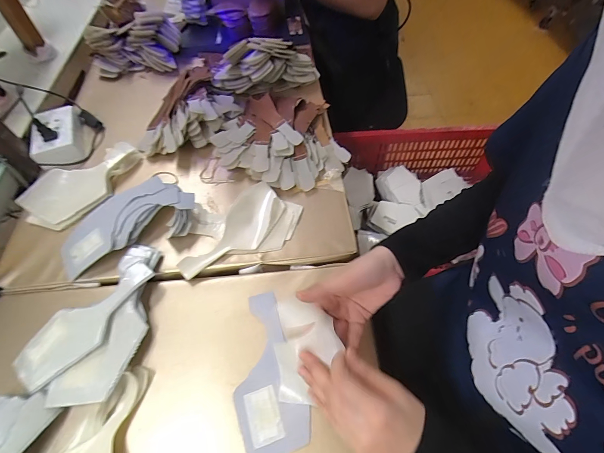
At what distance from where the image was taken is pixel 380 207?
32.02 inches

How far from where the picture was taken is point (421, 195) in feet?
2.89

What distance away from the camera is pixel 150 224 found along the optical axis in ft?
1.52

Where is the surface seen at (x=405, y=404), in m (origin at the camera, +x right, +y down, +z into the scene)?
(0.094, 0.162, 0.283)

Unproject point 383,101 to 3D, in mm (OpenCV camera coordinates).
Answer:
(239, -366, 912)

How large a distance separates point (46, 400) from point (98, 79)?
2.154 ft

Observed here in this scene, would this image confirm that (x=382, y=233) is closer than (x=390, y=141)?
Yes

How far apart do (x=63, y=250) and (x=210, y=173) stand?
0.24m

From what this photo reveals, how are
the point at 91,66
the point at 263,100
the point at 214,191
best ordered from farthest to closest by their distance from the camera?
1. the point at 91,66
2. the point at 263,100
3. the point at 214,191

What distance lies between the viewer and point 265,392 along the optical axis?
0.36 m

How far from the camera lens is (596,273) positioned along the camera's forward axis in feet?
0.73

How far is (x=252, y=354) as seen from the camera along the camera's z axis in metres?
0.39

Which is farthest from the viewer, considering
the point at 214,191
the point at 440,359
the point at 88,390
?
the point at 214,191

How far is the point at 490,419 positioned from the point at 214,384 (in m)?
0.31

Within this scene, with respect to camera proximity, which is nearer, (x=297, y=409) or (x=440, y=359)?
(x=297, y=409)

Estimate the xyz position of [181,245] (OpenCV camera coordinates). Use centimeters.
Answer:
(-18.0, 2.8, 46.4)

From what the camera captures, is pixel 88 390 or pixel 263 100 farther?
pixel 263 100

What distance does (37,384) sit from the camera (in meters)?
0.35

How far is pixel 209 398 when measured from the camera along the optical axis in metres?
0.36

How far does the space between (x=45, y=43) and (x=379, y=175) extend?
875 mm

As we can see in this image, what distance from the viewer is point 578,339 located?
233 millimetres

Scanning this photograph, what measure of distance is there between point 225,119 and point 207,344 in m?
0.41

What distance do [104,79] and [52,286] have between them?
500 mm
